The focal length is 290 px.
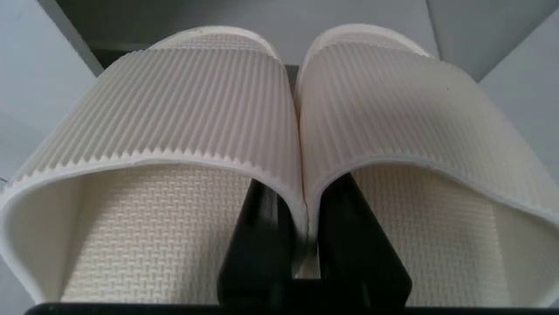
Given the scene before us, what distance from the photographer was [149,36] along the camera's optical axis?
0.290m

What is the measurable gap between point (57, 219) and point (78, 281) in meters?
0.027

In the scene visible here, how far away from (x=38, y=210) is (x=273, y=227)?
0.283ft

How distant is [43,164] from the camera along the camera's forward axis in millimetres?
87

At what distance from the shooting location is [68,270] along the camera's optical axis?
117 millimetres

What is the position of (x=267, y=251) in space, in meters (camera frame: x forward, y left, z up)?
(0.073, 0.003, -0.025)

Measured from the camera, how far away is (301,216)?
85mm

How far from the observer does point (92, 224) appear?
120 mm

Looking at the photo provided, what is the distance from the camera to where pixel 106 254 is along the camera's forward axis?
0.113 metres

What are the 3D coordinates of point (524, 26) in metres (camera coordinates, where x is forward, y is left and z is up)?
(0.151, -0.131, 0.069)

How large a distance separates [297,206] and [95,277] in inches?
3.51

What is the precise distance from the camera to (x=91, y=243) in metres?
0.118

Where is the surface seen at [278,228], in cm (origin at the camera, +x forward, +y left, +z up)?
(8.0, 0.0, -2.0)

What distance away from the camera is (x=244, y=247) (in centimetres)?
7.4

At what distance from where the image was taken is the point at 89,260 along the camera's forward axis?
0.381 feet

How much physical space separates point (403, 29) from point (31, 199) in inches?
12.58
